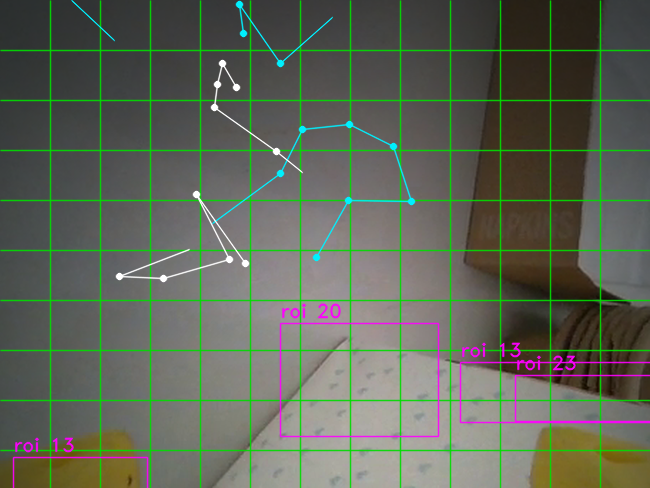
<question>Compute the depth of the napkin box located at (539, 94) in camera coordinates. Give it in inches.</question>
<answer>From where the picture was taken, the napkin box located at (539, 94) is about 10.2 inches away.</answer>
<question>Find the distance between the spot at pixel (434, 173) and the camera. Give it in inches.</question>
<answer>The camera is separated from the spot at pixel (434, 173) by 10.3 inches.</answer>
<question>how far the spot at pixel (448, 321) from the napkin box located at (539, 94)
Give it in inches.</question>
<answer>Measured in 3D, the distance from the spot at pixel (448, 321) to the napkin box located at (539, 94) is 4.5 inches.</answer>
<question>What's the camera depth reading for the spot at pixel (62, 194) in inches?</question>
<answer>The spot at pixel (62, 194) has a depth from the camera of 6.4 inches.</answer>
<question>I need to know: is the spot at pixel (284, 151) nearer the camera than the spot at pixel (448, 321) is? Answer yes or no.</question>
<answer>yes</answer>
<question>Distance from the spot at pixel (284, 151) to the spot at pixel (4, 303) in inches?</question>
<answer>As the crow flies, the spot at pixel (4, 303) to the spot at pixel (284, 151) is 4.1 inches.</answer>
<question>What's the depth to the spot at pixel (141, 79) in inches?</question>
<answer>The distance from the camera to the spot at pixel (141, 79) is 7.0 inches.</answer>
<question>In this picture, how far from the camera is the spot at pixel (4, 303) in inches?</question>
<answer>The camera's distance to the spot at pixel (4, 303) comes out to 6.1 inches.</answer>
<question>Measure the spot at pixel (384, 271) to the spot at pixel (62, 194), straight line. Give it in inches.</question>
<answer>The distance separating the spot at pixel (384, 271) and the spot at pixel (62, 194) is roughly 5.2 inches.</answer>
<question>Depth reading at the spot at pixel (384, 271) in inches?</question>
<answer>The scene depth at the spot at pixel (384, 271) is 9.5 inches.</answer>
